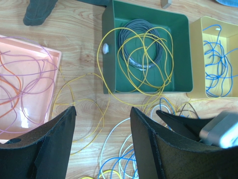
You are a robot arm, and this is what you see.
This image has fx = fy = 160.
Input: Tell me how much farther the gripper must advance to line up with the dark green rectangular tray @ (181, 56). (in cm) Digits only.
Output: 23.8
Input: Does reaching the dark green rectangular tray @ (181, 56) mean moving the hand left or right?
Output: right
